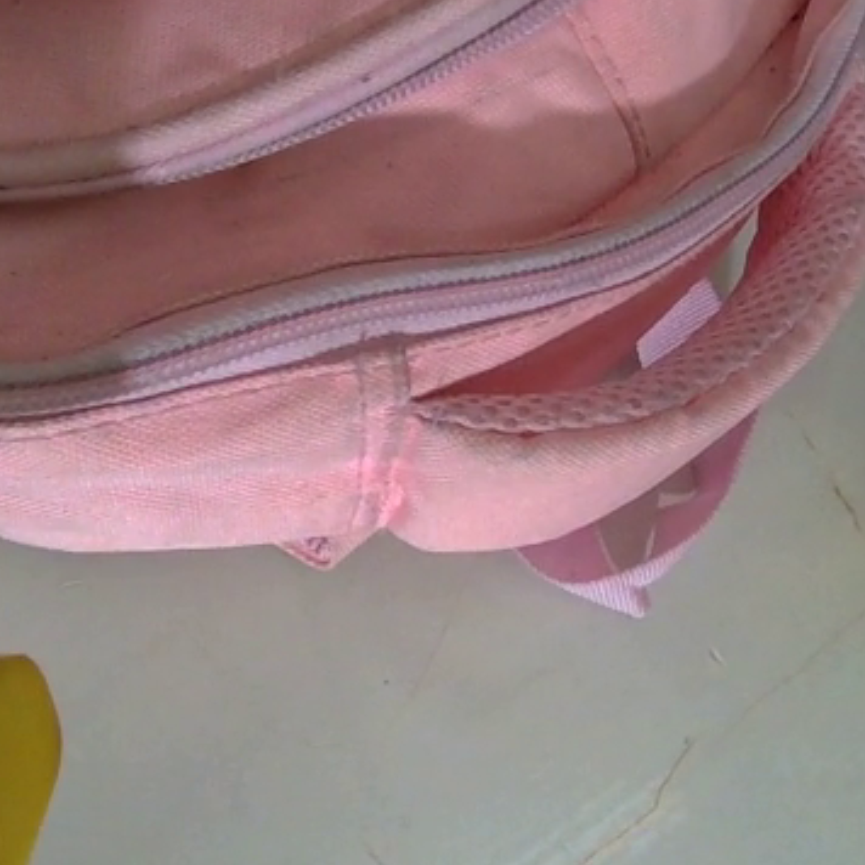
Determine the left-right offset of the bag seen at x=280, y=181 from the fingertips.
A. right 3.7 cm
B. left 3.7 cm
B
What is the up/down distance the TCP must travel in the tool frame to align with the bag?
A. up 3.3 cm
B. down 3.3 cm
A
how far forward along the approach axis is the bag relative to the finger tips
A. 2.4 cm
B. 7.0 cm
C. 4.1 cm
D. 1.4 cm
B
